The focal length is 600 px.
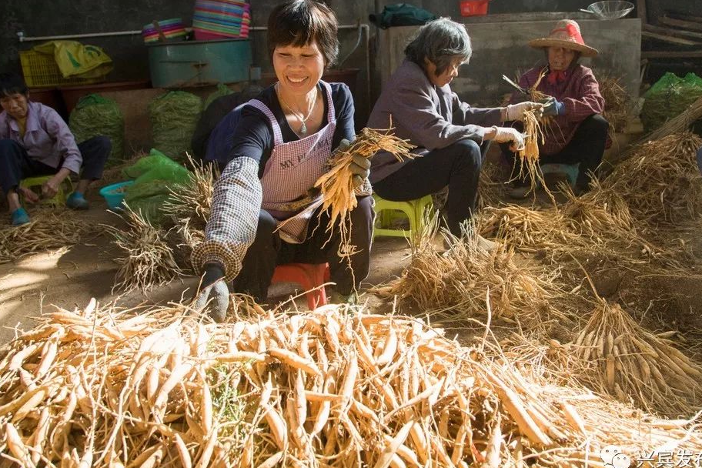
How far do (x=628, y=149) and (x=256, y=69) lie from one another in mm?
3436

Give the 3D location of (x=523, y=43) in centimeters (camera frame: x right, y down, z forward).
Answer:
(148, -163, 516)

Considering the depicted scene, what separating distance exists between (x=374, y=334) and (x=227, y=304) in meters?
0.46

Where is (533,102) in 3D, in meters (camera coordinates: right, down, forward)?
(1.14, -0.82, 3.76)

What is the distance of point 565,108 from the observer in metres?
4.31

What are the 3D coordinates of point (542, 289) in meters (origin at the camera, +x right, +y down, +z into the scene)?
(0.94, 0.27, 2.96)

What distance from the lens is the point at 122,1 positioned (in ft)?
22.2

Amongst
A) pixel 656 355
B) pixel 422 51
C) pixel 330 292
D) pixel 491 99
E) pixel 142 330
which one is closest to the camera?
pixel 142 330

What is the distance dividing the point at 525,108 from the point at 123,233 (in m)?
2.59

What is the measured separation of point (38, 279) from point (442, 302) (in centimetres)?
241

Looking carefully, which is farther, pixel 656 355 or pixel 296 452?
pixel 656 355

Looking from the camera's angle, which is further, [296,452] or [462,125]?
[462,125]

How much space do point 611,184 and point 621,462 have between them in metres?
3.40

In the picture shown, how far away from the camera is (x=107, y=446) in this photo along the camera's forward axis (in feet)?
3.48

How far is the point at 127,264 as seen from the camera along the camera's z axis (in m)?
3.44

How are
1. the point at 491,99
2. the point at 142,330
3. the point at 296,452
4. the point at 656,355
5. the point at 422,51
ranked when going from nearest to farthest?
the point at 296,452, the point at 142,330, the point at 656,355, the point at 422,51, the point at 491,99

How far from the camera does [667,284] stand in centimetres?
293

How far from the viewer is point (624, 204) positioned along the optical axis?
12.9 feet

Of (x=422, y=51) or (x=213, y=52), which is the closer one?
(x=422, y=51)

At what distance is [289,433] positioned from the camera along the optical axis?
113cm

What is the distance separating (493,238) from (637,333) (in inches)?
62.6

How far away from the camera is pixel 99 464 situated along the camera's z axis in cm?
108

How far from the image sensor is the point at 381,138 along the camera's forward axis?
81.3 inches
